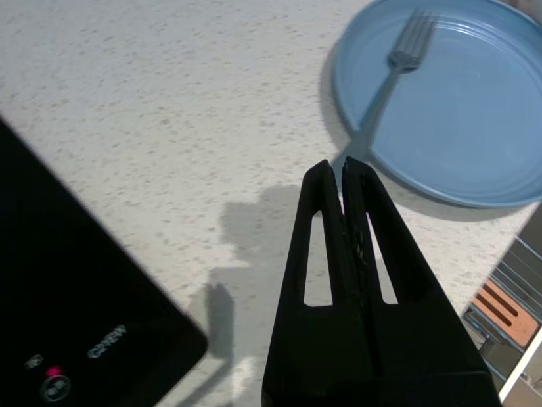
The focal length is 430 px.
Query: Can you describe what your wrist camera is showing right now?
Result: I'm looking down at a pale countertop with a blue plate at the upper right and a fork resting on it. A glossy black panel with small printed markings is at the lower left, and my black gripper fingers reach in from the bottom. Past the counter's edge on the right there is a rack-like area with an orange-brown slotted object.
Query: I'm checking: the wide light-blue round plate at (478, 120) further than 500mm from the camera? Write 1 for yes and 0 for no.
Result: 0
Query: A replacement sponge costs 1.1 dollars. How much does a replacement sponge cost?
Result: 1.1 dollars
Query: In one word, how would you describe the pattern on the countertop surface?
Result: Speckled
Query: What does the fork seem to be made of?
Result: Metal
